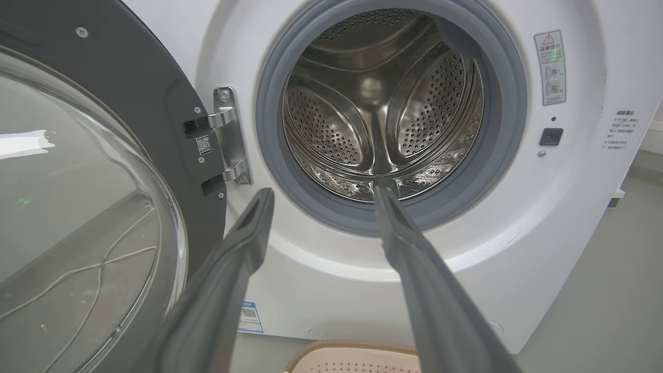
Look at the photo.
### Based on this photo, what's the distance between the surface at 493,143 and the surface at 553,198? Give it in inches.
4.4

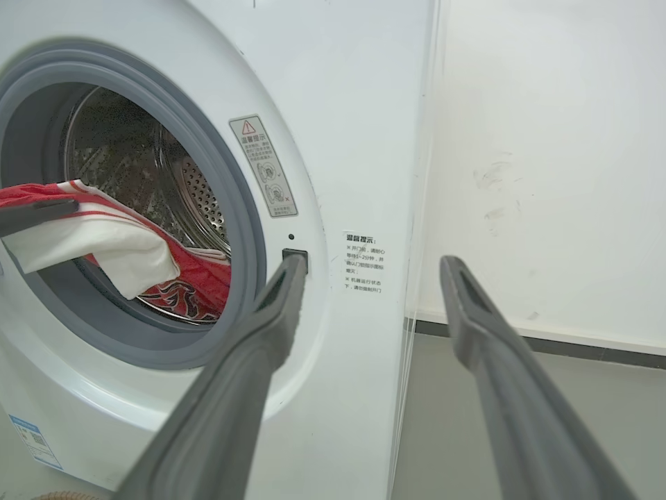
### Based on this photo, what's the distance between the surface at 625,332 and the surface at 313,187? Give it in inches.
37.4

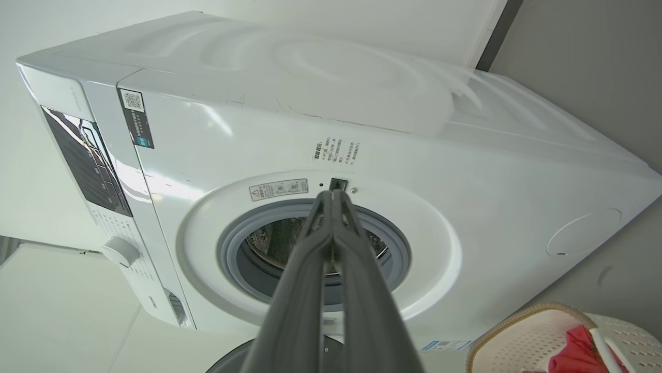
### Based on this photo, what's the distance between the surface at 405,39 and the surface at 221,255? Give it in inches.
29.9

